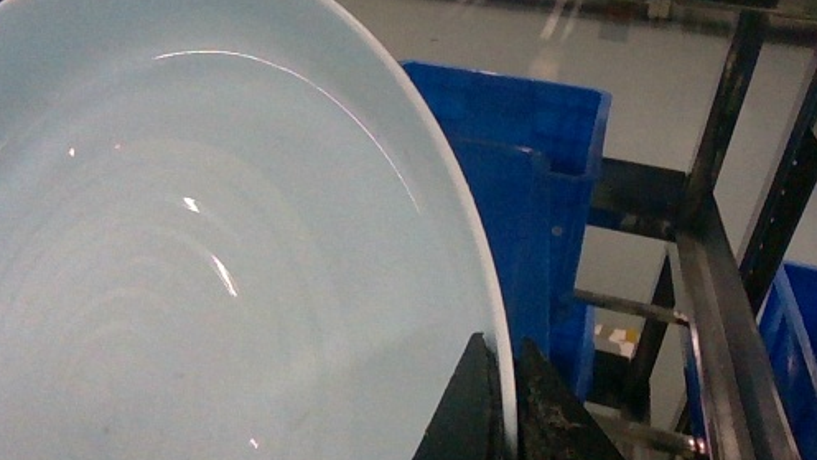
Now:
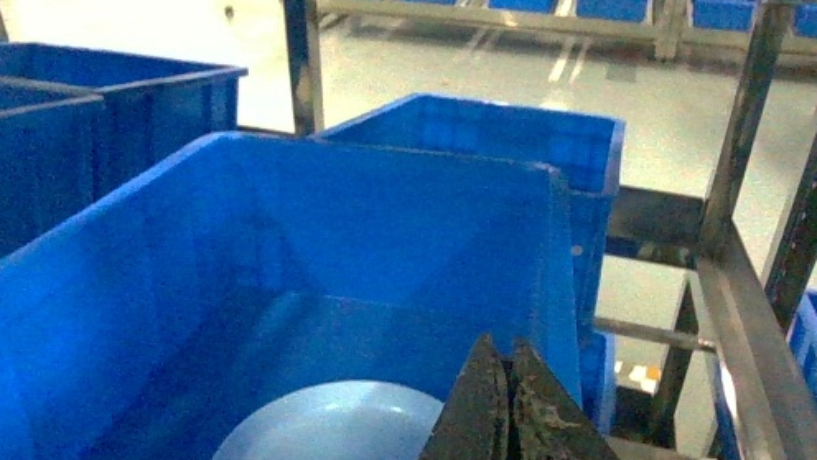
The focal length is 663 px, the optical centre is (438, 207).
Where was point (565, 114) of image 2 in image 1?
[553, 85]
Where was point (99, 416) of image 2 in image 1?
hidden
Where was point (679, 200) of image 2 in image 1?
[661, 173]
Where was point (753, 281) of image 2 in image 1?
[729, 258]
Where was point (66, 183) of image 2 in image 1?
hidden
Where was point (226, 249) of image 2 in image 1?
hidden
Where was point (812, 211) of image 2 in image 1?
[791, 189]
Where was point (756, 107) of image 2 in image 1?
[742, 84]
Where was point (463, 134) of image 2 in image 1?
[450, 103]
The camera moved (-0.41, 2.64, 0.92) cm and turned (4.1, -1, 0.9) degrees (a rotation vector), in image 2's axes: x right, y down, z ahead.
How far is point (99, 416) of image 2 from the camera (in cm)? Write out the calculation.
In image 1: hidden, so can't triangulate
Estimated depth ≈ 46.2 cm
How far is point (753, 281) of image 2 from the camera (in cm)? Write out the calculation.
In image 1: (729, 258)
Lens distortion: small
Without the rotation = (729, 258) rotated by (-4.1, 1, -0.9) degrees = (746, 302)
Shift in y = 302 − 281 = 21 px
Pixels from centre = 302 − 207 = 95 px
Depth = (focal length × move down − pixels from centre × move ahead) / shift = (663 × 2.64 − 95 × 0.92) / 21 = (1750.32 − 87.4) / 21 = 1662.92 / 21 = 79.2 cm
